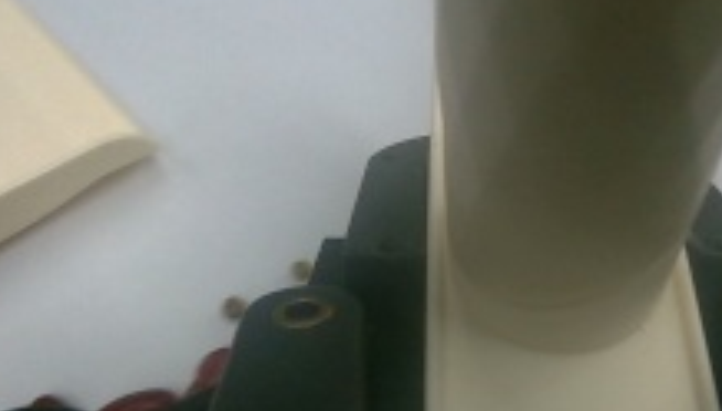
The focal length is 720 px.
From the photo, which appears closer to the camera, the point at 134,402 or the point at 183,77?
the point at 134,402

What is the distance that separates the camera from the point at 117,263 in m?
0.169

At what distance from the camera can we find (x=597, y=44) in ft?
0.159

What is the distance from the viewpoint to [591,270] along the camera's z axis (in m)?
0.067

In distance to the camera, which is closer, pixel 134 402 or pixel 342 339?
pixel 342 339

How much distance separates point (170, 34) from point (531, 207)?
0.170 meters

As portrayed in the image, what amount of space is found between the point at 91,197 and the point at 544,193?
5.55 inches

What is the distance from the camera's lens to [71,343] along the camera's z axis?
15.8 cm

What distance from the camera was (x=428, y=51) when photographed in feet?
0.703

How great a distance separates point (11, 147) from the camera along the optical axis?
18.5 cm

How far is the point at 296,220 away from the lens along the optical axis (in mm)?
178

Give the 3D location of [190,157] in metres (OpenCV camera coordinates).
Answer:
(-0.041, -0.012, 0.187)

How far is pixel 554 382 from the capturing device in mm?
73

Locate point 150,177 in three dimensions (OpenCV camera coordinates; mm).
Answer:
(-49, -7, 183)

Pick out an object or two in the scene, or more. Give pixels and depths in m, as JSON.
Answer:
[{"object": "cream brush handle", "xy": [601, 58], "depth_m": 0.049}]

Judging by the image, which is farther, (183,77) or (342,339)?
(183,77)

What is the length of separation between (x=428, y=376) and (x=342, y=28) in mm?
160

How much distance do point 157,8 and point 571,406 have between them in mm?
183
